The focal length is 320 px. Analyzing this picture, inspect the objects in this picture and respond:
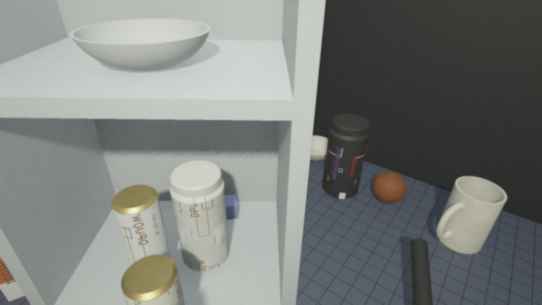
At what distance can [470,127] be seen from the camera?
72.8cm

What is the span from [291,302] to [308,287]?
67 mm

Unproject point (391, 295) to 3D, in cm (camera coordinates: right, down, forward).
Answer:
(16.8, 20.0, 44.3)

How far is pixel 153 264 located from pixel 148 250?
0.087 m

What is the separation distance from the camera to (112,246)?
486 mm

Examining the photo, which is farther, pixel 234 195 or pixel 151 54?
pixel 234 195

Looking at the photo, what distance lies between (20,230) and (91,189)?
145 millimetres

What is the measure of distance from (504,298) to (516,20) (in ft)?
1.646

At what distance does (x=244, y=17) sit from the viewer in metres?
0.417

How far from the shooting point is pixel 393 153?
34.25 inches

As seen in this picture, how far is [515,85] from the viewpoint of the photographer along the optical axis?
64.6cm

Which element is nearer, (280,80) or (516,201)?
(280,80)

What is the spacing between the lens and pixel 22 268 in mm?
352

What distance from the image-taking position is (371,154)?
91.3cm

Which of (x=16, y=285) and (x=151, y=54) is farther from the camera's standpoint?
(x=16, y=285)

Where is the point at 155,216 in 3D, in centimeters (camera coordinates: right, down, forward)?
(-14.0, 7.8, 38.5)

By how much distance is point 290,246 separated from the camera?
13.38 inches
